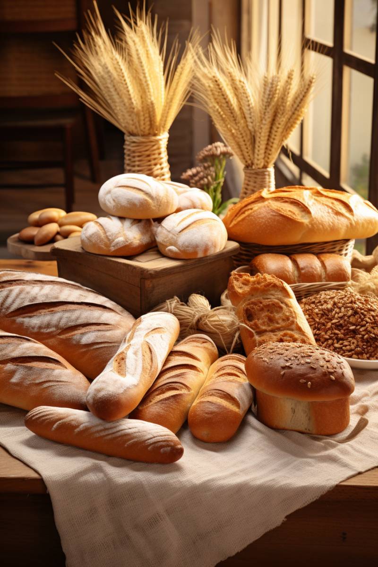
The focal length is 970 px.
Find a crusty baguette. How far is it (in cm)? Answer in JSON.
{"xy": [105, 434], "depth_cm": 145.9}
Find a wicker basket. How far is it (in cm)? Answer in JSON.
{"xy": [293, 249], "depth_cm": 196.3}
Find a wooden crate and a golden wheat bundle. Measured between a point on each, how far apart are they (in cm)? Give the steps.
Wooden crate: pixel (144, 275), depth ≈ 176.1 cm
Golden wheat bundle: pixel (251, 107), depth ≈ 207.9 cm
Gap in the image plane ≈ 42.3 cm
Depth gap = 207.9 - 176.1 = 31.8 cm
Distance = sqrt(gap in the image plane^2 + depth gap^2) = sqrt(42.3^2 + 31.8^2) = 52.9 cm
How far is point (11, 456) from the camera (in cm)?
148.7
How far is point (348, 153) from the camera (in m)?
2.744
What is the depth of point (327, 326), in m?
1.717
